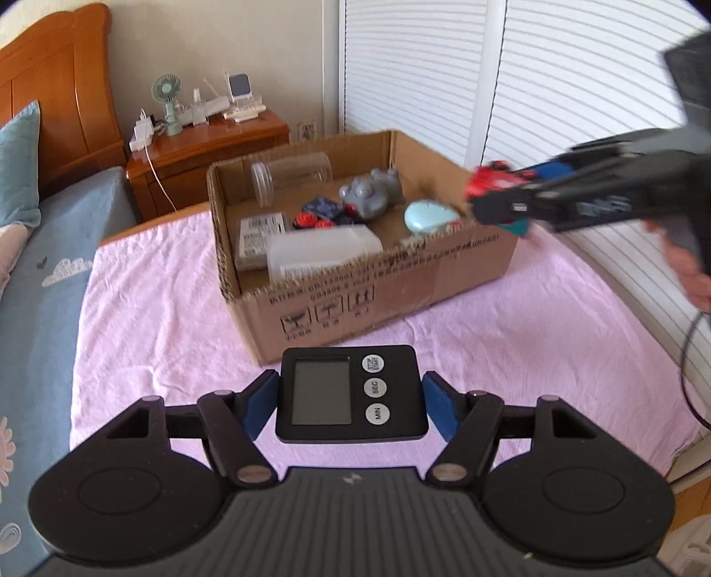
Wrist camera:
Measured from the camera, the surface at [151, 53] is 736 mm away.
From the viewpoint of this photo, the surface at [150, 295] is 296 mm away.
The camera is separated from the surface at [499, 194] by 160 mm.
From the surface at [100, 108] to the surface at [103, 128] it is 69 mm.
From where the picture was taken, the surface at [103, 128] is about 691 mm away.
